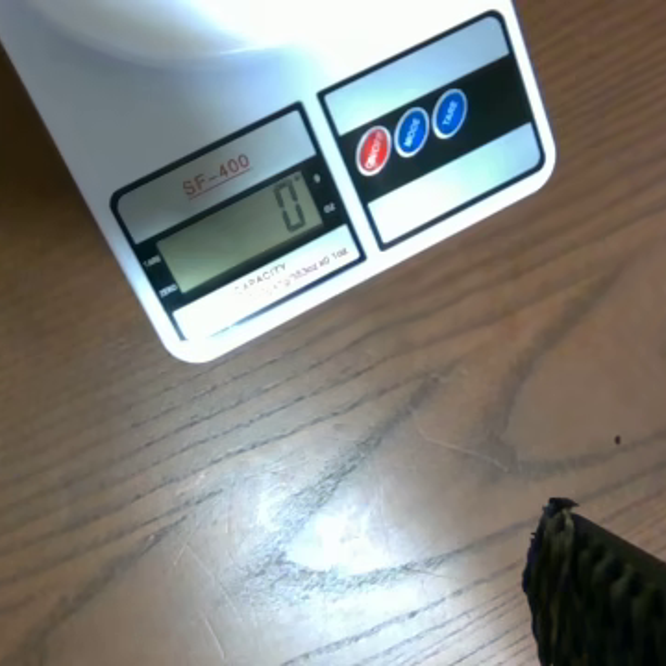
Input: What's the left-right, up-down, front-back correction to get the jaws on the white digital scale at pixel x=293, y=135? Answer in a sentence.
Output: Move the gripper 0.5 inches right, 1.8 inches up and 5.0 inches forward.
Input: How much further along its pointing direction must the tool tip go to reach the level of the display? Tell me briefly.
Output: The display: 4.7 inches.
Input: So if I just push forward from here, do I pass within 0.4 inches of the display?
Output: Nope
